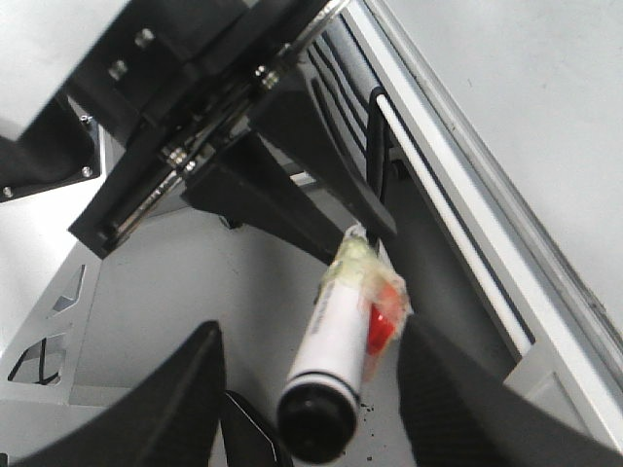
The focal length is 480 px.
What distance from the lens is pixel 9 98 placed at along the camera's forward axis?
3.56 inches

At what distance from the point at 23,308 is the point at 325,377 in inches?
16.79

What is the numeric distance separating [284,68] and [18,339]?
406mm

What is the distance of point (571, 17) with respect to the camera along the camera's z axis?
207 mm

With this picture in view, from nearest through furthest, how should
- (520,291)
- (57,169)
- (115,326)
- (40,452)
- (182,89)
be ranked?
(40,452)
(182,89)
(520,291)
(57,169)
(115,326)

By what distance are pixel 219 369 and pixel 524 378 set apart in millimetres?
295

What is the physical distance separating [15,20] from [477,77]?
26.9 centimetres

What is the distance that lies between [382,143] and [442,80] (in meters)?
0.255

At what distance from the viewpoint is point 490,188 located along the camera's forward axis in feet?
1.007

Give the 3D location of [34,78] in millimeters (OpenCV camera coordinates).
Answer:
(-52, -27, 89)

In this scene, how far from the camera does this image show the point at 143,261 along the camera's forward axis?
1380mm

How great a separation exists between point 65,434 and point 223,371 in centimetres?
49.4

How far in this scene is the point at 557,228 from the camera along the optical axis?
255mm

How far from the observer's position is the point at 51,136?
0.400m

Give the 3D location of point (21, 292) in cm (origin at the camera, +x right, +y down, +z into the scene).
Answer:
(-26.0, 6.1, 42.6)

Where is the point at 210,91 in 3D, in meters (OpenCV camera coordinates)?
(-0.034, -0.042, 0.155)

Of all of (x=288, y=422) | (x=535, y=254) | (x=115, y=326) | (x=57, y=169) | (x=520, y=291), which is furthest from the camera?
(x=115, y=326)

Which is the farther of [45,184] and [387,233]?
[45,184]

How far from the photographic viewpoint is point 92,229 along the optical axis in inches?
7.23

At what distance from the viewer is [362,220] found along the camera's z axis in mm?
176

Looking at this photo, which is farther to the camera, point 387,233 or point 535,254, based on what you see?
point 535,254

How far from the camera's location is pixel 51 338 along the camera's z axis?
19.30 inches

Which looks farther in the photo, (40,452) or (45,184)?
(45,184)
